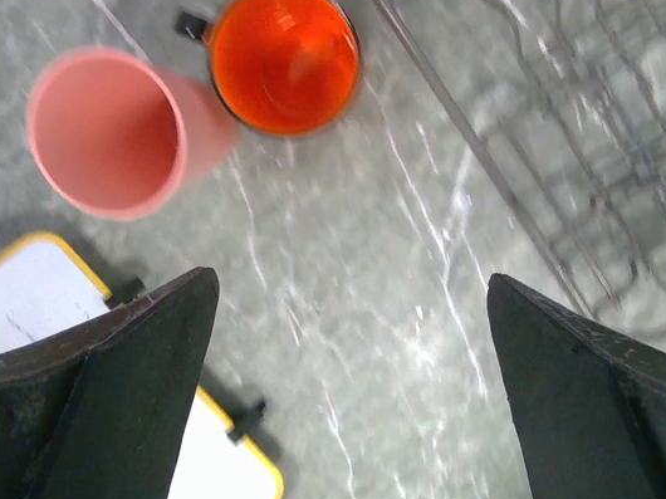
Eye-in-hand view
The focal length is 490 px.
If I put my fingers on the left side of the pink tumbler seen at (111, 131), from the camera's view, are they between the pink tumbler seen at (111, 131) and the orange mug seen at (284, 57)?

No

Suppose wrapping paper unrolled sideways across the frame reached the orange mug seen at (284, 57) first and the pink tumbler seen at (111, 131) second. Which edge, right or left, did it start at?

Right

